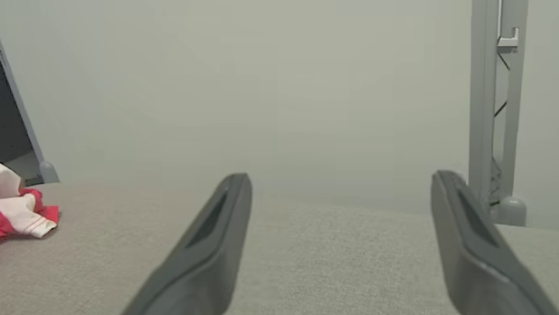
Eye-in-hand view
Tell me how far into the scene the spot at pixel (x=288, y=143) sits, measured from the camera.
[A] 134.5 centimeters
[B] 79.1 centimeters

[B]

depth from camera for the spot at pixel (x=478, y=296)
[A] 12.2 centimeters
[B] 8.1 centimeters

[B]

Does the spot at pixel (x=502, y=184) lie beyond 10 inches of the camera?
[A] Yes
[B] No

[A]

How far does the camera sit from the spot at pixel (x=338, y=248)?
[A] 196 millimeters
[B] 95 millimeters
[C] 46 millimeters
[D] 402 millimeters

[D]

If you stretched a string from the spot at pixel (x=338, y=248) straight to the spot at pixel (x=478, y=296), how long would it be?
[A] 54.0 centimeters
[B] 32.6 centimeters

[B]

